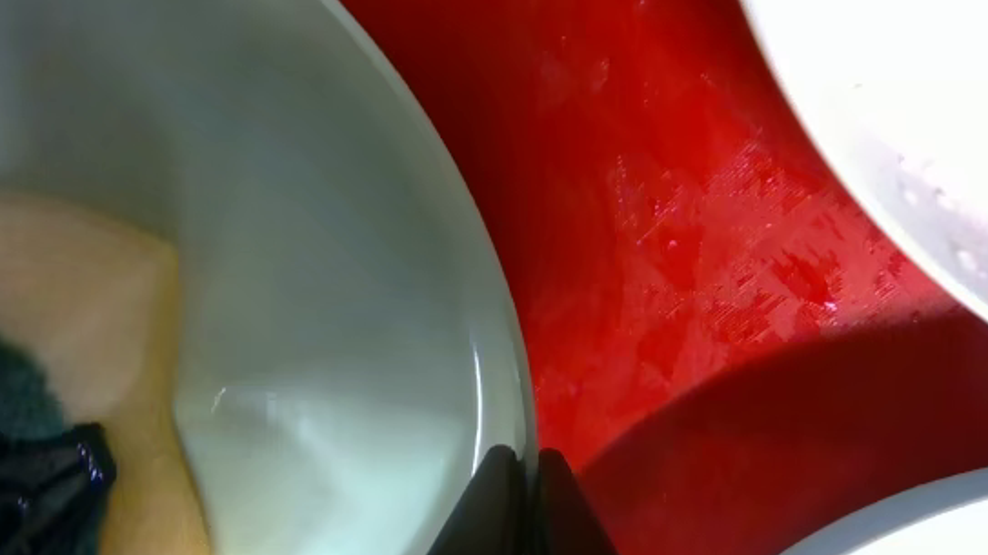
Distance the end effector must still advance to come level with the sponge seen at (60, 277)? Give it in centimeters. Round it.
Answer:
3 cm
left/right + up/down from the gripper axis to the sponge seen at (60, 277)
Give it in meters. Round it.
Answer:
left by 0.09 m / up by 0.02 m
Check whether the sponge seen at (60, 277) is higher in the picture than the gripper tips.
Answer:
yes
